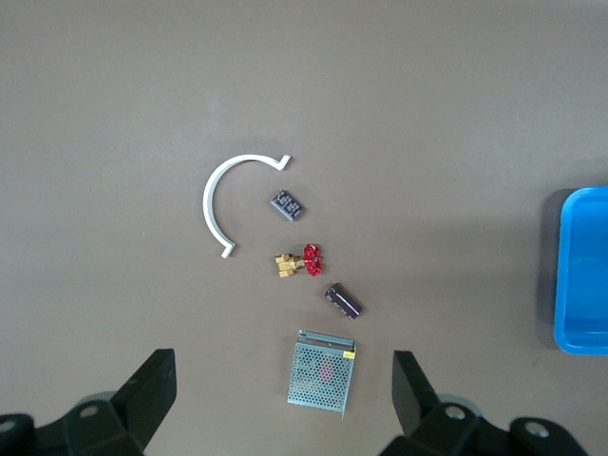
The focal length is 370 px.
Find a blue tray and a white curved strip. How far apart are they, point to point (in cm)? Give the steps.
Blue tray: pixel (581, 299), depth ≈ 59.3 cm
White curved strip: pixel (210, 189), depth ≈ 60.8 cm
Difference across the image ≈ 63.2 cm
Depth difference = 60.8 - 59.3 = 1.5 cm
Straight-line distance = √(difference across the image² + depth difference²) = √(63.2² + 1.5²) = 63.2 cm
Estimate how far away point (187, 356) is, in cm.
66.8
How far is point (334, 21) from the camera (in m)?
0.574
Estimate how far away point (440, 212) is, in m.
0.598
